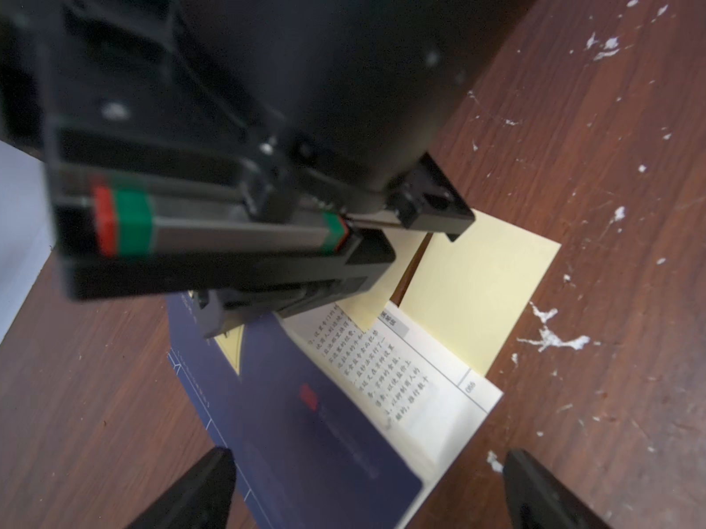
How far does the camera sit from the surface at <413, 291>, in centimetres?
roughly 16.0 cm
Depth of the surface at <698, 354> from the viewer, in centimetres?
roughly 10.3 cm
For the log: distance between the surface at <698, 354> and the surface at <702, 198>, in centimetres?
roughly 6.1 cm
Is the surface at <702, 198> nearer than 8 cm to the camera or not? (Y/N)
N
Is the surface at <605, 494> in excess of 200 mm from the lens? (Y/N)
N
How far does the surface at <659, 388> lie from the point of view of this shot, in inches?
roughly 4.1 in
